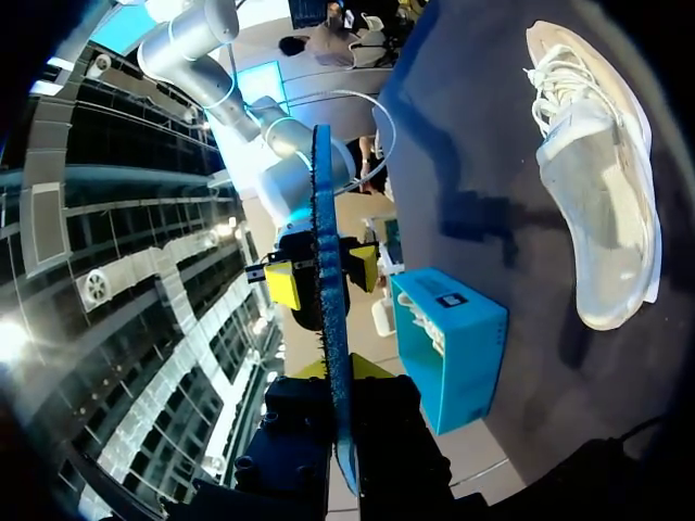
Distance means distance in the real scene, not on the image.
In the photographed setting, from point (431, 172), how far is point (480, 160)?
8.23 inches

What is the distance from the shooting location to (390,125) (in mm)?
697

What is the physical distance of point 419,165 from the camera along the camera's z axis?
58.1 cm

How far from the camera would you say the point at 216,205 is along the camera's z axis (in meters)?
5.974

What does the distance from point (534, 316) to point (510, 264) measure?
97 millimetres

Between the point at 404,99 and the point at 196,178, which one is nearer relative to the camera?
the point at 404,99

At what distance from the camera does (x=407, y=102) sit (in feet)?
1.666

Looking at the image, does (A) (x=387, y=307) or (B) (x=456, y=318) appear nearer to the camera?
(B) (x=456, y=318)

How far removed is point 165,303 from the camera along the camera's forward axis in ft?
11.890

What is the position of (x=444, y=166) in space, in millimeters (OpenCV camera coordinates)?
(226, -226, 453)

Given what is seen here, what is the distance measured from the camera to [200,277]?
4879mm

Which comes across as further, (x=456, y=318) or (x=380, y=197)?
(x=380, y=197)

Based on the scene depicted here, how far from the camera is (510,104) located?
0.643 feet

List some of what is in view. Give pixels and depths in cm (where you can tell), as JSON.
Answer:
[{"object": "held insole", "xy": [326, 271], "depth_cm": 7.6}, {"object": "shoe", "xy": [603, 174]}]

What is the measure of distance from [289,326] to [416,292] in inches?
94.67

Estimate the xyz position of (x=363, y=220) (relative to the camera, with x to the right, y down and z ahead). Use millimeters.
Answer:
(184, -458, 2292)

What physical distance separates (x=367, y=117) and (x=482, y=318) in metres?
2.082

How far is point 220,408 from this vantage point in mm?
4158
